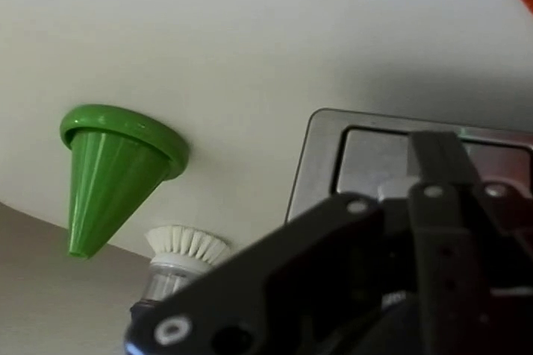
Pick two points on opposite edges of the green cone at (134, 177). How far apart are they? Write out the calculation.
Actual size ≈ 5.6 cm
Opposite edges: (71, 182), (178, 175)
Size in the image = √((178 − 71)² + (182 − 175)²) = 107 px
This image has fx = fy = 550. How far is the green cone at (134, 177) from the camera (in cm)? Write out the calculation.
Distance from the camera = focal length × actual size ÷ size in the image = 550 × 5.6 ÷ 107 = 28.8 cm
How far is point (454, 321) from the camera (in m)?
0.077
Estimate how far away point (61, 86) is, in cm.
27.4
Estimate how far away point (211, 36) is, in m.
0.214
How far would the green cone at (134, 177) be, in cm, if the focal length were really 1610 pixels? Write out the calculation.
Distance from the camera = focal length × actual size ÷ size in the image = 1610 × 5.6 ÷ 107 = 84.3 cm
